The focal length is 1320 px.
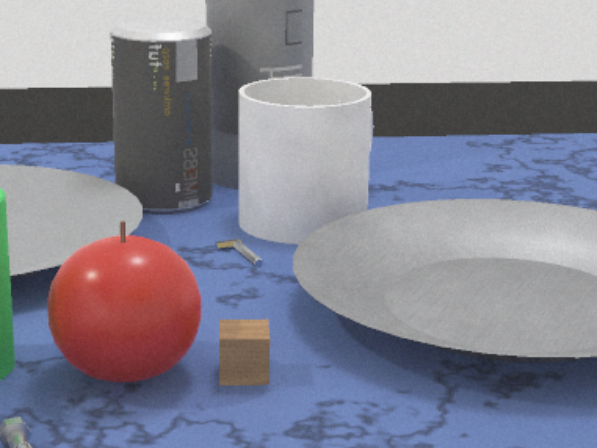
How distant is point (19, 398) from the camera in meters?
0.619

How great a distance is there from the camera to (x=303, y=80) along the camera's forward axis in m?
0.878

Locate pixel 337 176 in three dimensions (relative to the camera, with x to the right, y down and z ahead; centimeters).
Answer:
(2.4, -3.0, 82.0)

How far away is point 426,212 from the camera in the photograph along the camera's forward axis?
0.825 m

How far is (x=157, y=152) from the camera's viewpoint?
33.96 inches

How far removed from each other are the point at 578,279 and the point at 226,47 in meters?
0.298

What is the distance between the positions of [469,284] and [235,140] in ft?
0.786

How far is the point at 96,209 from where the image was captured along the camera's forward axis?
2.779 feet

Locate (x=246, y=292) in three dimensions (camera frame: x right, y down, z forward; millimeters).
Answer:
(-29, 39, 750)

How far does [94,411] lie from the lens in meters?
0.608

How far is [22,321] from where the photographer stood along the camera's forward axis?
70.6 cm

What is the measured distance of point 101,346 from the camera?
604 millimetres
